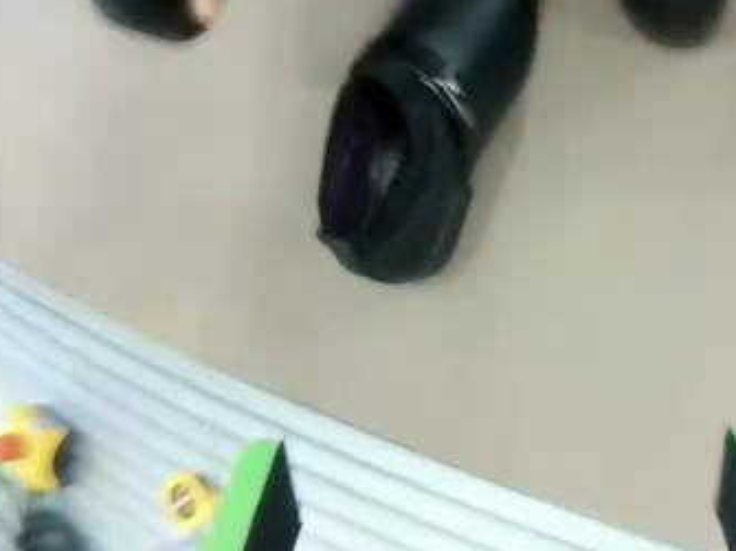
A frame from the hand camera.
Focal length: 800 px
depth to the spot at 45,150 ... 0.747 meters
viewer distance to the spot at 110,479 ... 0.880 meters
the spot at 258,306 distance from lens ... 0.607 meters
